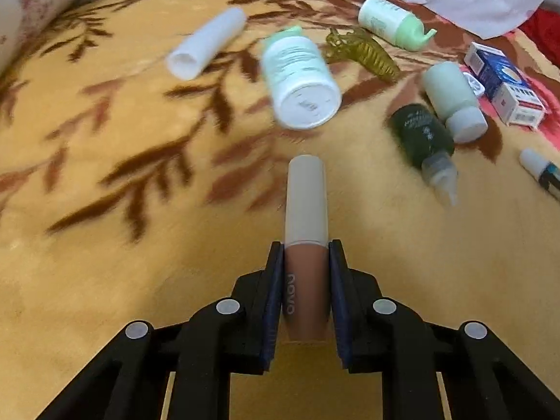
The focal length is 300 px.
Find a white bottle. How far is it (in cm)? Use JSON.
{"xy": [303, 86], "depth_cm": 18.2}
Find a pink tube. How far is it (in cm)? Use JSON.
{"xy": [306, 248], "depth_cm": 10.8}
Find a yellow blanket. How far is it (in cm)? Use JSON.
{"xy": [63, 253], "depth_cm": 11.4}
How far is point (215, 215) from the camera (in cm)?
15.4
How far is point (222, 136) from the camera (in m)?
0.20
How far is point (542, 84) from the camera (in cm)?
34.1
